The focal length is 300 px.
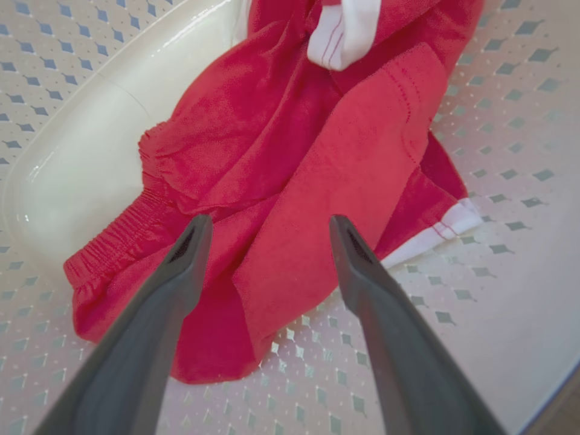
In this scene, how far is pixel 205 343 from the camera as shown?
0.174 m

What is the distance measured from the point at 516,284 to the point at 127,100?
22.0 centimetres

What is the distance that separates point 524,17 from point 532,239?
9.0cm

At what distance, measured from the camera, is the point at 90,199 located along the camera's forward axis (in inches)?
6.85

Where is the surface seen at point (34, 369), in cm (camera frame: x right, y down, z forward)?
(-11.9, 7.2, 12.4)

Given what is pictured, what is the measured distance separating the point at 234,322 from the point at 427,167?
13.9 cm

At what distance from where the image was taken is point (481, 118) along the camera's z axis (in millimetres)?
150

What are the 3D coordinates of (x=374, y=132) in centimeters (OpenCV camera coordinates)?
(3.8, -3.9, 13.7)

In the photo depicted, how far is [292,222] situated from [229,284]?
5.6 cm

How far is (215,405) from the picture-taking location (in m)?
0.168

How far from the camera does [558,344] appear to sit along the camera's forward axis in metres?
0.100

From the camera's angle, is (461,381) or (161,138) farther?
(161,138)

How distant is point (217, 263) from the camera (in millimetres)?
162

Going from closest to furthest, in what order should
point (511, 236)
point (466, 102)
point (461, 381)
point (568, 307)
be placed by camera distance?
point (461, 381) < point (568, 307) < point (511, 236) < point (466, 102)

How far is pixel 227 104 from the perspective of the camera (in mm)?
150

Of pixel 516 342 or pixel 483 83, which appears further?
pixel 483 83

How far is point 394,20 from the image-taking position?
0.410 ft

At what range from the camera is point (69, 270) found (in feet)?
0.510

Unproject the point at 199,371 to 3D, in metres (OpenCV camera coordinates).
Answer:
(-0.055, 0.093, 0.174)

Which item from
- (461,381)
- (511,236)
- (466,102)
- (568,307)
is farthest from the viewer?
(466,102)

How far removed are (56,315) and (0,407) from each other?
0.058 m

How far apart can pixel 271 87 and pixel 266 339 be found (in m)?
0.148

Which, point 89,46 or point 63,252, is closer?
point 89,46
